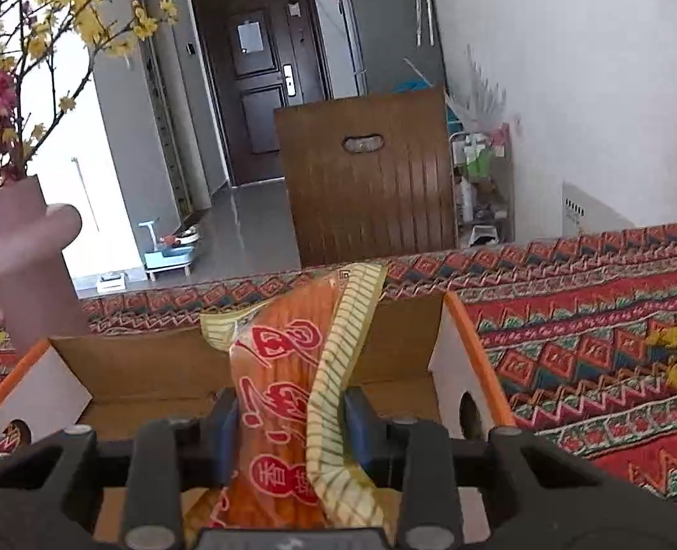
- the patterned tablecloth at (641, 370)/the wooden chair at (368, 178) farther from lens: the wooden chair
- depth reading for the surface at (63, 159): 244 cm
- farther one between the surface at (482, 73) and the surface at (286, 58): the surface at (286, 58)
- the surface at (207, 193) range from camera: 372 cm
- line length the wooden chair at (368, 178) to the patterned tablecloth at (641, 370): 82 cm
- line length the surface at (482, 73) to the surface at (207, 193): 246 cm
